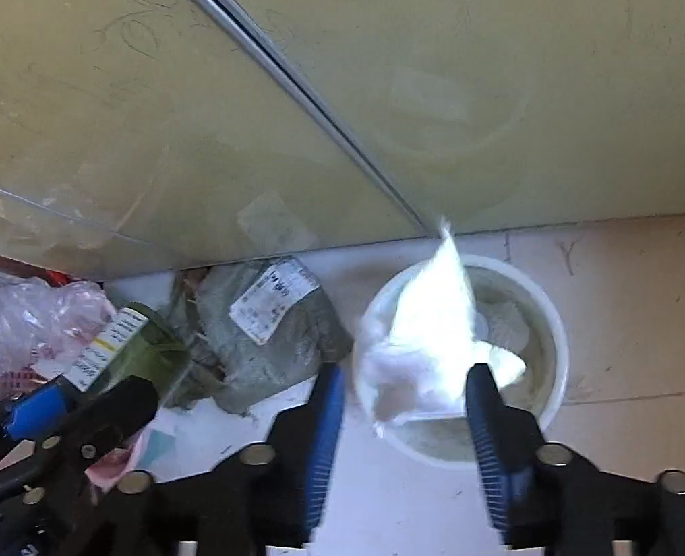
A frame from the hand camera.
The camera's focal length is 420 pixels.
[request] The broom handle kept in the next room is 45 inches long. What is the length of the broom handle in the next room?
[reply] 45 inches
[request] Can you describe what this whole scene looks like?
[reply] A black two-fingered gripper is held over a round white container with crumpled white material in it, on a pale tiled floor. To the left are a grey plastic package with a white label, a greenish bottle-like item and some clear plastic. Worn yellowish panels with a metal strip between them stand behind everything.
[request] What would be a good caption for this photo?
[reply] A gripper reaches over a round white container beside a pile of bags and packaging.
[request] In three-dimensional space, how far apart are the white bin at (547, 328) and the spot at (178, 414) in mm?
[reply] about 627 mm
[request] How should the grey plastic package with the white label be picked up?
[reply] Pinch a loose fold of the plastic and lift it slowly, since it is soft and can slip or tear.
